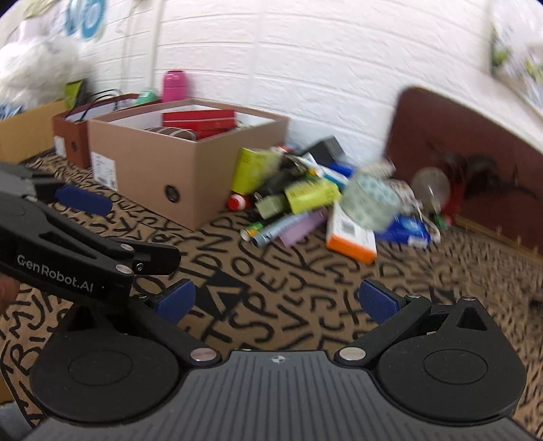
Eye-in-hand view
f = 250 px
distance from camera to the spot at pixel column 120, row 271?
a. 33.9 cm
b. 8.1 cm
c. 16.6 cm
b

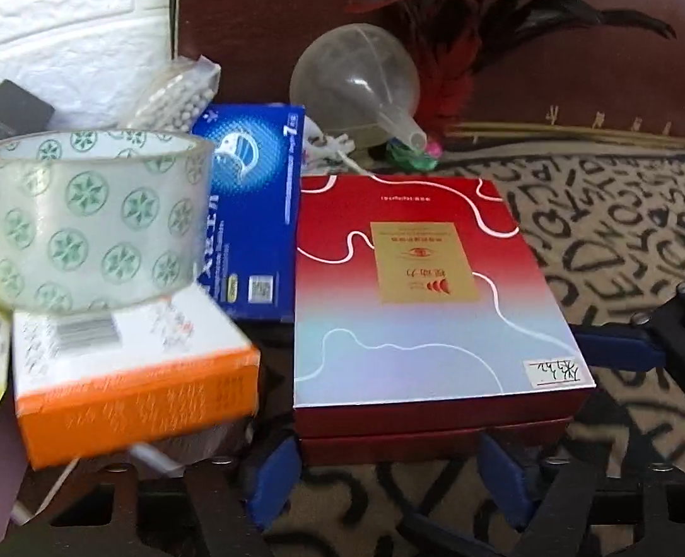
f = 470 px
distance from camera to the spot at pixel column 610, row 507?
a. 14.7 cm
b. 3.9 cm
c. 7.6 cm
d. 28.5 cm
c

